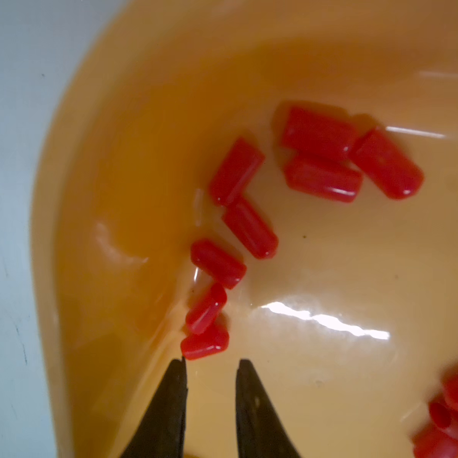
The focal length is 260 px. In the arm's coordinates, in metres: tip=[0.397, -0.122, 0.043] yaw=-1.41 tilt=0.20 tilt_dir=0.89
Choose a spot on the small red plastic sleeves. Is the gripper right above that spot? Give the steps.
Small red plastic sleeves: pixel (204, 344)
Spot straight below the gripper: (219, 322)
Error right in the image ≈ -0.008 m
Error up in the image ≈ -0.009 m
Image right, in the arm's axes = (cos(yaw), sin(yaw)) = (cos(-1.41), sin(-1.41)) = (0.160, -0.987)
Image up, in the arm's axes = (-sin(yaw), cos(yaw)) = (0.987, 0.160)
Move = error right × image right + error up × image up = -0.008 × (0.160, -0.987) + (-0.009) × (0.987, 0.160) = (-0.010, 0.006) m
Goal = tip + move = (0.397, -0.122) + (-0.010, 0.006) = (0.387, -0.116) m
Length of the move = √((-0.010)² + 0.006²) = 0.012 m
Lined up (within 0.02 m)? 0.012 < 0.02, so yes
